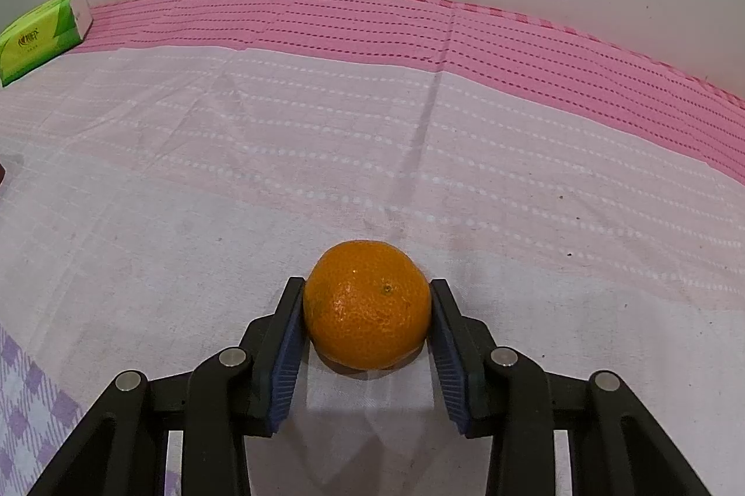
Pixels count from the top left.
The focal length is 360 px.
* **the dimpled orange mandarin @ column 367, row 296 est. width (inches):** 1.5
